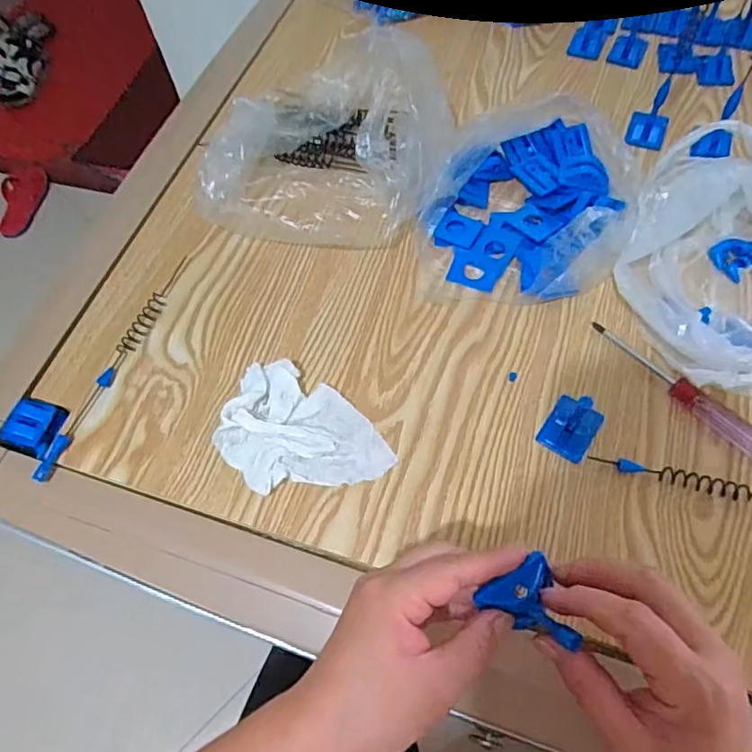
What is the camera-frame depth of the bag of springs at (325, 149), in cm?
51.7
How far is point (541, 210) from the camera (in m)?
0.477
